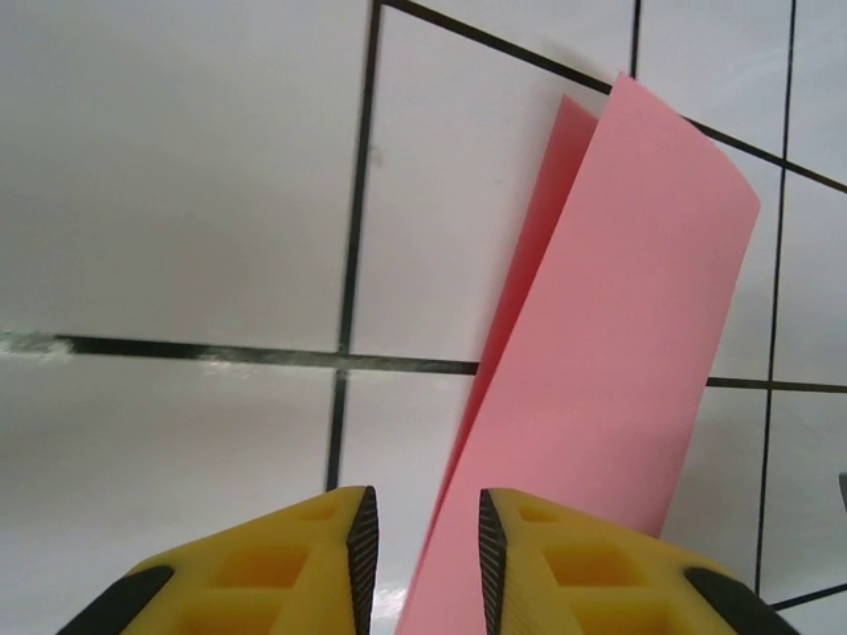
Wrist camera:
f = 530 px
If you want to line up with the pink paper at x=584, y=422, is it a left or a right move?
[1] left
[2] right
2

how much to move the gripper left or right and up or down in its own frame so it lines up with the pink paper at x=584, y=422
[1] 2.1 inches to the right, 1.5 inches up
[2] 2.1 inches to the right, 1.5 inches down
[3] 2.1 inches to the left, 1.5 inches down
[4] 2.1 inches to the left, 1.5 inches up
2

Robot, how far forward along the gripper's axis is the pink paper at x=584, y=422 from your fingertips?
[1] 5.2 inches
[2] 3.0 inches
2

